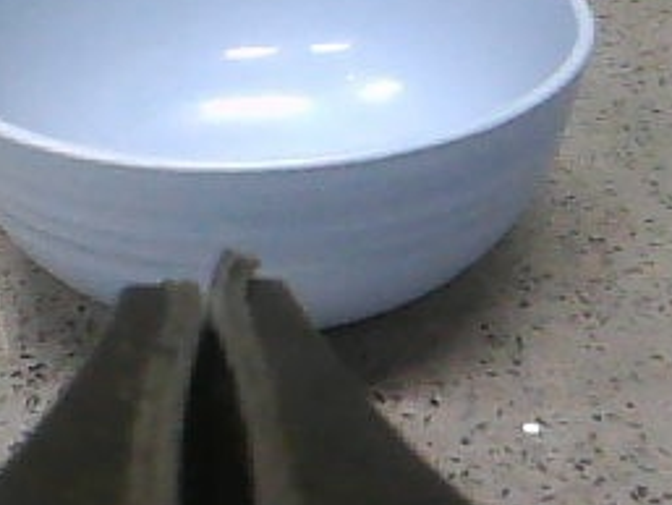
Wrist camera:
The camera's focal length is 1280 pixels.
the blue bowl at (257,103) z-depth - 31.7 cm
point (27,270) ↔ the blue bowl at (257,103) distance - 7.4 cm
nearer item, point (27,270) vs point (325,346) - Point (325,346)
